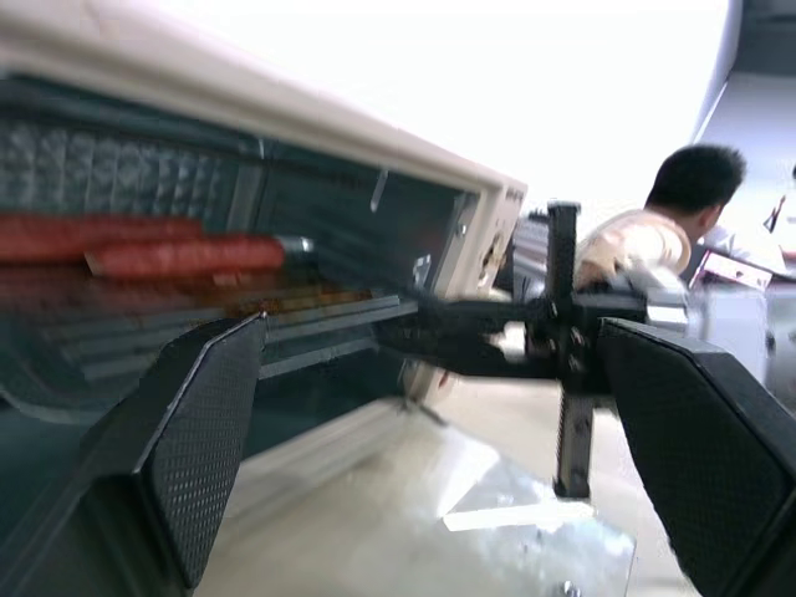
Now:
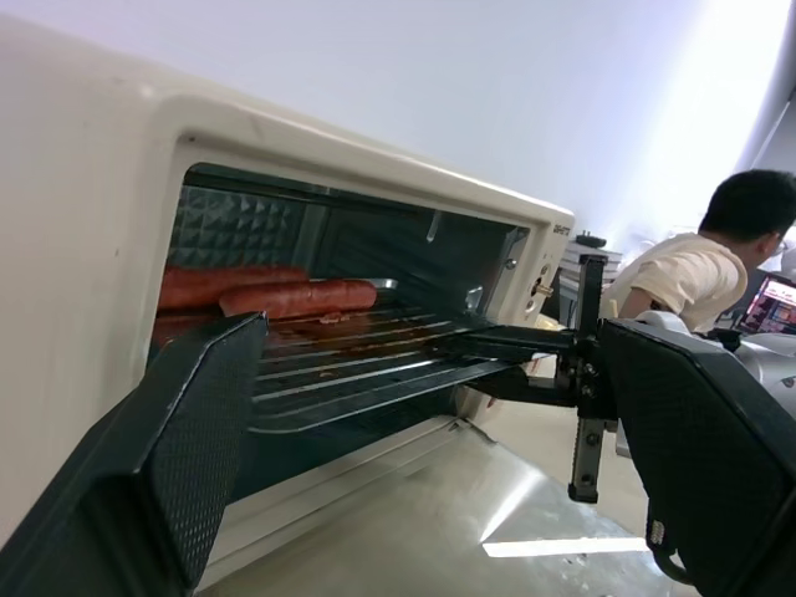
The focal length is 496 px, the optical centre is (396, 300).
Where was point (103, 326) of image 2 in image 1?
out of view
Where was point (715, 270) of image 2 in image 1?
[661, 243]
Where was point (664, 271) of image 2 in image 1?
[613, 245]
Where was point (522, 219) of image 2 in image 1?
[471, 180]
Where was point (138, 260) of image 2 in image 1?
out of view
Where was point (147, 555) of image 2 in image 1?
on the gripper
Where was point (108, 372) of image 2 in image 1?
out of view
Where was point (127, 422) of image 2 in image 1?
on the gripper
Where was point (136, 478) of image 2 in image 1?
on the gripper
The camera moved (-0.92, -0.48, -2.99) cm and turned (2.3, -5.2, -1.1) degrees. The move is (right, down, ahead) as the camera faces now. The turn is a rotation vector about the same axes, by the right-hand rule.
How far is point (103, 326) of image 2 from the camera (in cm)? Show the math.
Same point in image 1: out of view, so can't triangulate
Depth: about 12.9 cm
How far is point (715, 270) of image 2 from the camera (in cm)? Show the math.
Same point in image 1: (661, 243)
Lens distortion: small
With the camera's turn undone = (661, 243) rotated by (-2.3, 5.2, 1.1) degrees = (722, 266)
Shift in x = 722 - 715 = 7 px, too small to triangulate
Depth: about 106.2 cm
